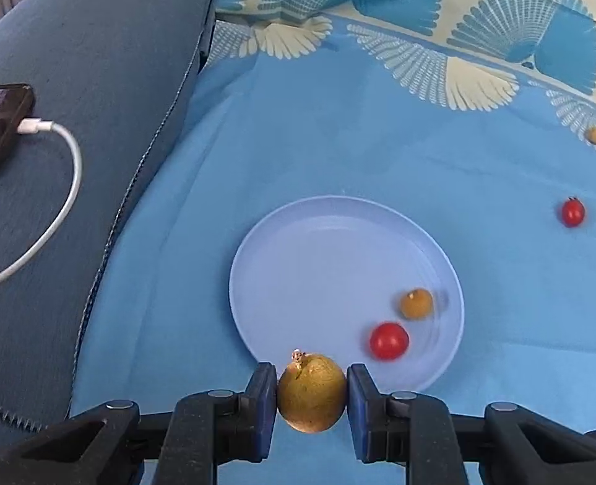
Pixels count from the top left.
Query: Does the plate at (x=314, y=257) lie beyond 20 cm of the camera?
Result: Yes
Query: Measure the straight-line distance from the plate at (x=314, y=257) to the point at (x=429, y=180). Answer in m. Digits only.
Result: 0.167
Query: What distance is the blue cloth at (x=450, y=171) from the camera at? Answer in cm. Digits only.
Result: 47.8
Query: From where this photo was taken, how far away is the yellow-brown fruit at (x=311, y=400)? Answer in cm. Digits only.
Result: 12.8
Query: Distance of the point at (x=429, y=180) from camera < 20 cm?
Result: No
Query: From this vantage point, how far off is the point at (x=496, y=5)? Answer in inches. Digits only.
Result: 21.4
